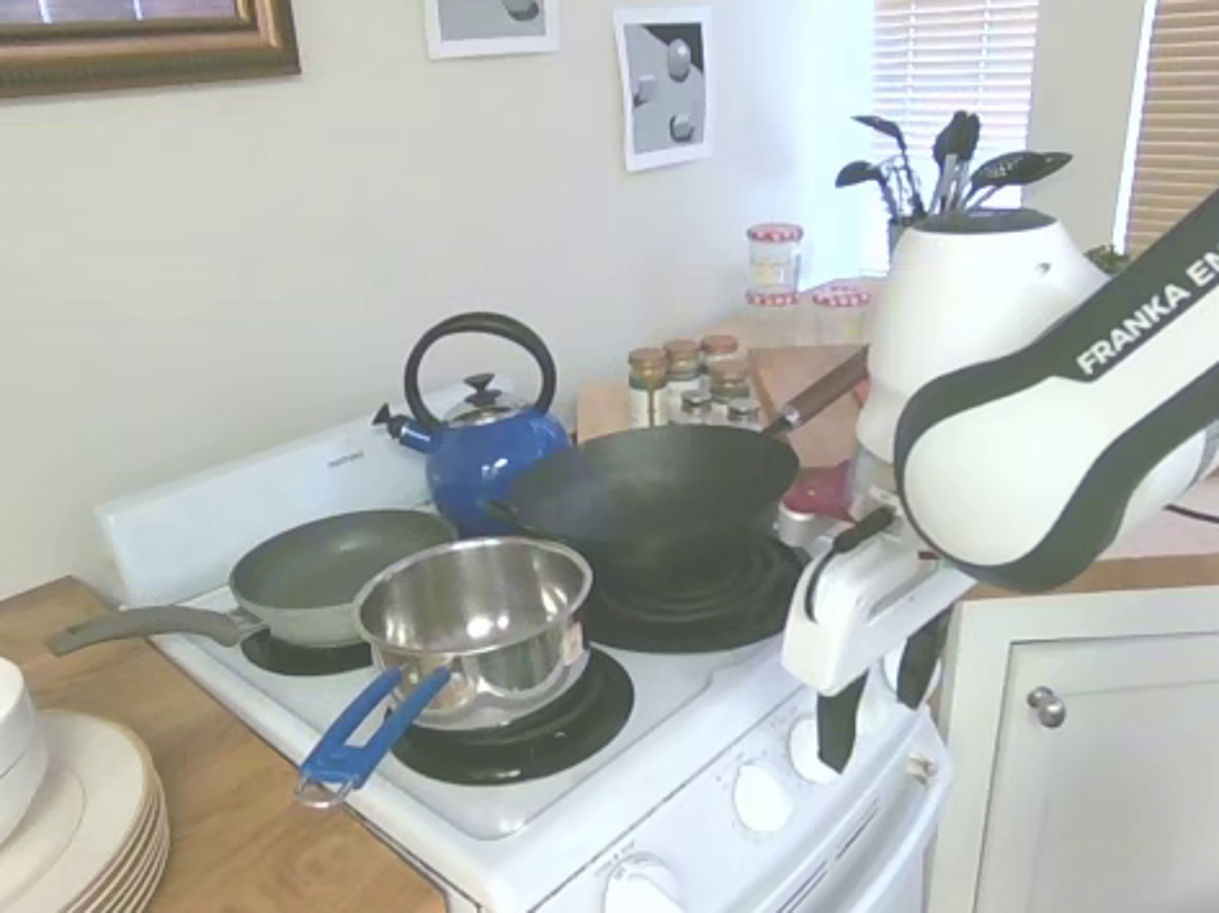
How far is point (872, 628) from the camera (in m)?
0.570
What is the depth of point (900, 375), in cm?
52.6
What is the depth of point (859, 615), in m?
0.552
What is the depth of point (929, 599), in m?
0.609
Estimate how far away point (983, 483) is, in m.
0.408
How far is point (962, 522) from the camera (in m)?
0.419
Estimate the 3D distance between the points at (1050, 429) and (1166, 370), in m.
0.045
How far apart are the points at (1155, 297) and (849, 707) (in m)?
0.336
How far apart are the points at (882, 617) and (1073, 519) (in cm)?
19.3
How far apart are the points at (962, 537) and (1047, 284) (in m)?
0.143
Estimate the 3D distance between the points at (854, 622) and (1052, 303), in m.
0.192
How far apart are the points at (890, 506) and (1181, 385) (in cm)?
21.1
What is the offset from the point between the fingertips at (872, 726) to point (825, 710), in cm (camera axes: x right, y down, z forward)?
-4.1, -2.0, -4.1
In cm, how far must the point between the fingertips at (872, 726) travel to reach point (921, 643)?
6.5
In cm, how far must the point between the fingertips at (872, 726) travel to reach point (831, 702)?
6.9
